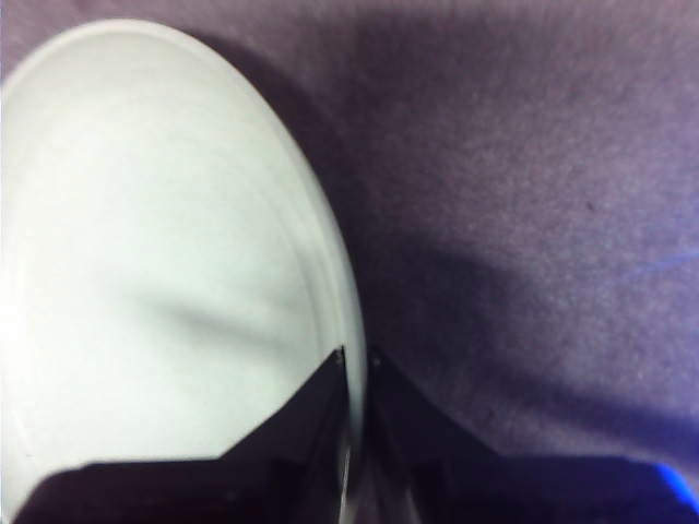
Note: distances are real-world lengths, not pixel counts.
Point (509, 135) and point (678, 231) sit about 4.1cm from each other.
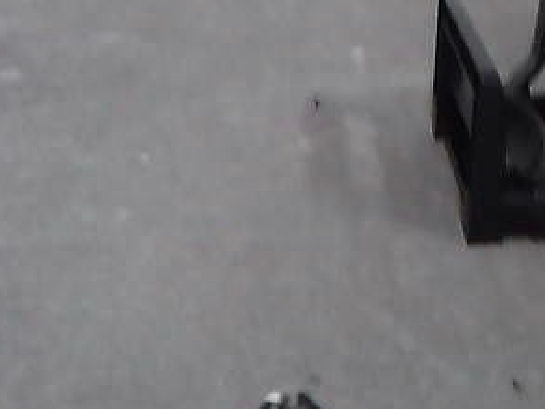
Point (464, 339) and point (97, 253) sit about 17.3cm from each other.
